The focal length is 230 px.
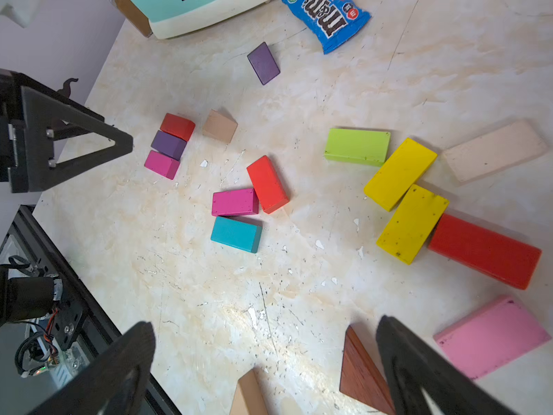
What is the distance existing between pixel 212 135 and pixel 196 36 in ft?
0.72

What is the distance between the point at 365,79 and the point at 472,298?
0.22m

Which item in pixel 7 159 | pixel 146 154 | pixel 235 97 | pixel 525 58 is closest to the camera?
pixel 7 159

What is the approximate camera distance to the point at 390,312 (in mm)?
215

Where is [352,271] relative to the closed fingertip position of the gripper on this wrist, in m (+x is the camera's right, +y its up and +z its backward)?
(0.078, -0.010, -0.137)

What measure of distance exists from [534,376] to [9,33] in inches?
35.64

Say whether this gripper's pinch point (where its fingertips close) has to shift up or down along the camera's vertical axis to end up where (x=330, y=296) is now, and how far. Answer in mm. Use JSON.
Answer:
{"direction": "down", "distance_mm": 34}

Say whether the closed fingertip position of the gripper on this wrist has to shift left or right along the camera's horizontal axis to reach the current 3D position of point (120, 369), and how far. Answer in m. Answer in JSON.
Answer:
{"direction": "left", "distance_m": 0.046}

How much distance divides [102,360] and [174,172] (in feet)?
1.04

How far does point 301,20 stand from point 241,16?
11.7 cm

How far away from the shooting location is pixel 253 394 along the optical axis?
0.23 meters

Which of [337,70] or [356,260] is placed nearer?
[356,260]

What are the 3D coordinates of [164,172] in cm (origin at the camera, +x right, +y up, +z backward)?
(-17.2, 5.1, -34.6)

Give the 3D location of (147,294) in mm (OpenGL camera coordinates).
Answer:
(-187, -116, -329)

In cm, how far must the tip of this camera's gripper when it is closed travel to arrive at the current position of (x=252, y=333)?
18.3

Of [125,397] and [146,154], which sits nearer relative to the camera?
[125,397]

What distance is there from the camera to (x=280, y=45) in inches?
12.93

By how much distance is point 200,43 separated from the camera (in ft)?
1.31

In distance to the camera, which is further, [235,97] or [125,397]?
[235,97]

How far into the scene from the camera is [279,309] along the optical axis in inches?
9.95

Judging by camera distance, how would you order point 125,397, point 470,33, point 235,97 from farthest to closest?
point 235,97 → point 470,33 → point 125,397

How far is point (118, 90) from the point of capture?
47.7 cm

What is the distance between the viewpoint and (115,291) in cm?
35.4

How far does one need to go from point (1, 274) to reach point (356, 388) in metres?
0.49

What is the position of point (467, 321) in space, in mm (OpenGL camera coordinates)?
(142, -79, -184)

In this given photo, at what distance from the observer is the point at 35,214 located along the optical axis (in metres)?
0.51

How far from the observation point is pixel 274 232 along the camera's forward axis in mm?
274
